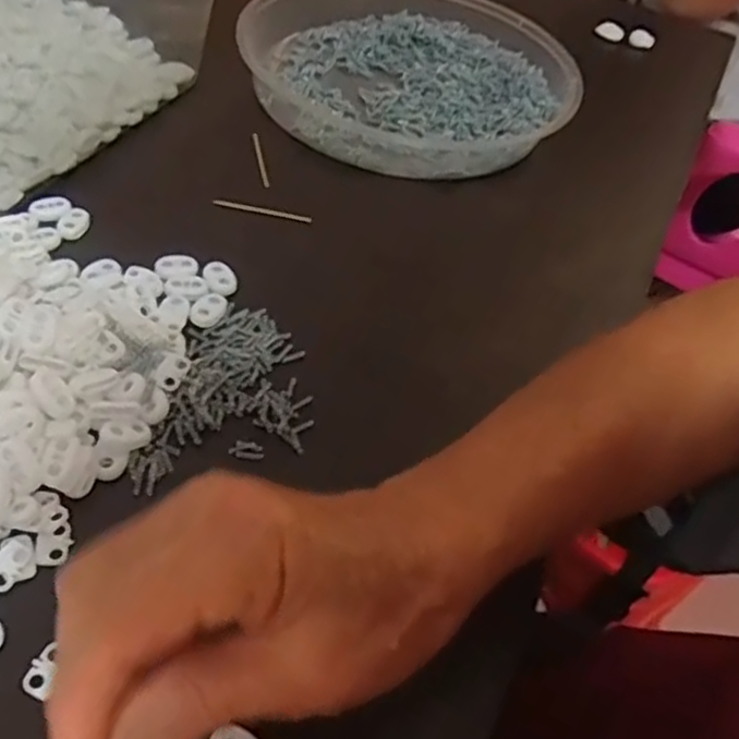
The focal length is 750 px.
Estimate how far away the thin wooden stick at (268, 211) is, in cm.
43.8
